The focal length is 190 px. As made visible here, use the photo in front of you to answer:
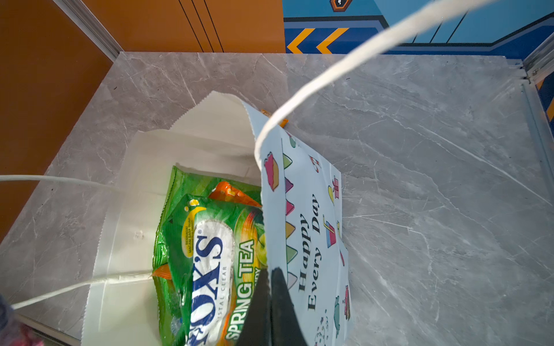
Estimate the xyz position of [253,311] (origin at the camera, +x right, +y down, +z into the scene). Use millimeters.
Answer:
(-6, 48, 68)

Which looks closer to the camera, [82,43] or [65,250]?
[65,250]

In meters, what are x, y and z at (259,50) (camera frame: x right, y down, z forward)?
(-0.032, -0.332, 0.588)

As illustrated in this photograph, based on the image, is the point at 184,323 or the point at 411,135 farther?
the point at 411,135

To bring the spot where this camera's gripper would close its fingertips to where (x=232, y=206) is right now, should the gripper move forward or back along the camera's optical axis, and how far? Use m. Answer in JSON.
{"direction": "forward", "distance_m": 0.063}

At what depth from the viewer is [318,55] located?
53.5 cm

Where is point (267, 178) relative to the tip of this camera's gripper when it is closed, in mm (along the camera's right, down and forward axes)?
(-1, -45, 3)

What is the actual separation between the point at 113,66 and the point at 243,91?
49.3 cm

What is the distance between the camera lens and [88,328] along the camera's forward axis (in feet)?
0.588

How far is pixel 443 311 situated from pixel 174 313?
1.252ft

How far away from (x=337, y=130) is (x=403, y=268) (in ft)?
0.897

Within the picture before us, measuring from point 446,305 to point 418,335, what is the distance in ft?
0.200

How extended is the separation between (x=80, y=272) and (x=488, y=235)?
0.771 meters

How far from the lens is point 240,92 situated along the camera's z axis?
0.527 metres

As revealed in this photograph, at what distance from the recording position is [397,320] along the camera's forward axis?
30.2cm

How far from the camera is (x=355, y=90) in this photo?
474mm

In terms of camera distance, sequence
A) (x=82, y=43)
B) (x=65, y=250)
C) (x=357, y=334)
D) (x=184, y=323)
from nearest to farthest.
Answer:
1. (x=184, y=323)
2. (x=357, y=334)
3. (x=65, y=250)
4. (x=82, y=43)

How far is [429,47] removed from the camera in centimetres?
48.4

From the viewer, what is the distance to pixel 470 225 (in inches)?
13.15

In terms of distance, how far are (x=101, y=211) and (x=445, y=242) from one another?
70.2 cm

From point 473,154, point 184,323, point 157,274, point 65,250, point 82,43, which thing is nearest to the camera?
point 184,323

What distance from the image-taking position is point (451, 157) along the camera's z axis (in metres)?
0.381

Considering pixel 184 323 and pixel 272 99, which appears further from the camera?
pixel 272 99

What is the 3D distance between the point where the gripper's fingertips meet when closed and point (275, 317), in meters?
0.028

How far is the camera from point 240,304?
131mm

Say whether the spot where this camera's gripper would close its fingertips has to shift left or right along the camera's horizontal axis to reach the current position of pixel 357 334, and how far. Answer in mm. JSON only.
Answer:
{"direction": "right", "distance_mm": 137}

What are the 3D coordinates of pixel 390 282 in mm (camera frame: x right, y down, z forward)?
(198, 178, 321)
